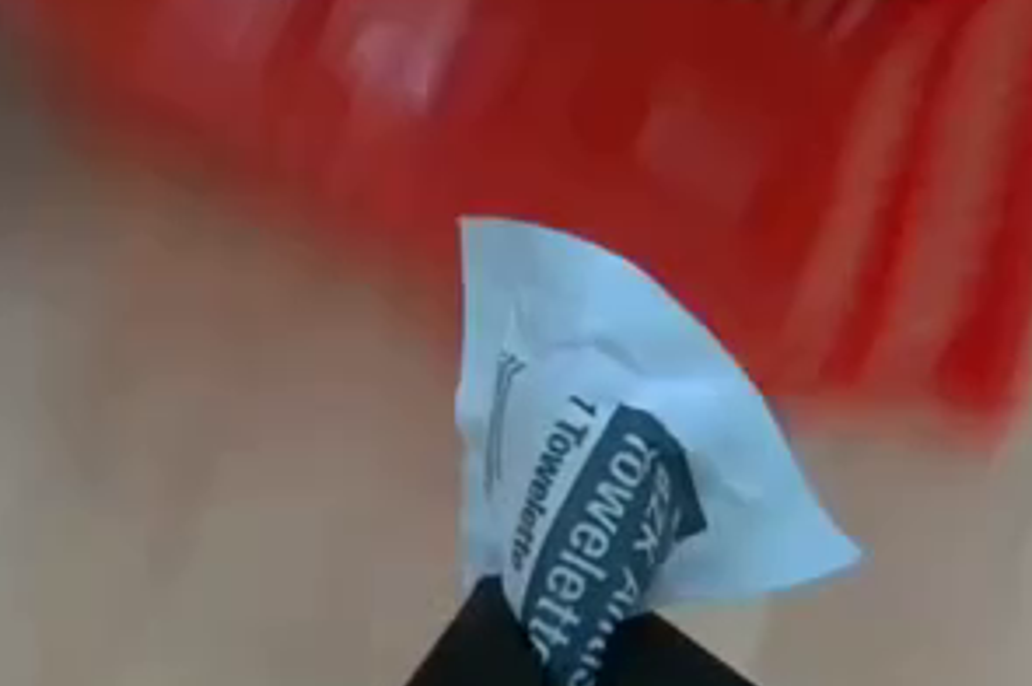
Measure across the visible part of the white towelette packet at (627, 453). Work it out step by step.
True size ≈ 2.9 cm
Opposite edges: (468, 552), (748, 380)
Size in pixels = √((748 - 468)² + (552 - 380)²) = 329 px
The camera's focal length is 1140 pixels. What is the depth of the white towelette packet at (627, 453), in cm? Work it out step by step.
Depth = focal length · true size / size in pixels = 1140 · 2.9 / 329 = 10.0 cm
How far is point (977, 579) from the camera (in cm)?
20.2
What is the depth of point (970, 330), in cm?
15.7
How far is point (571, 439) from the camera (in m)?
0.097
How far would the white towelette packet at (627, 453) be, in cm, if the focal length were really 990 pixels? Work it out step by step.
Depth = focal length · true size / size in pixels = 990 · 2.9 / 329 = 8.7 cm
